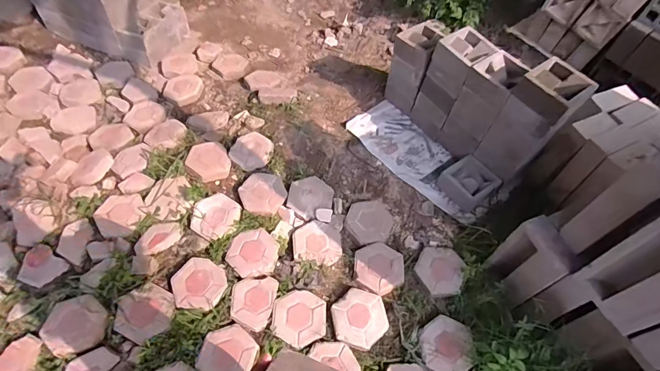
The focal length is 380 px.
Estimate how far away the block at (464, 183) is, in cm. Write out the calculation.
Edges: (448, 166), (484, 199)
Real size ≈ 22.9 cm
Size in pixels = √((484 - 448)² + (199 - 166)²) = 49 px
Depth = focal length · real size / size in pixels = 380 · 22.9 / 49 = 177.6 cm
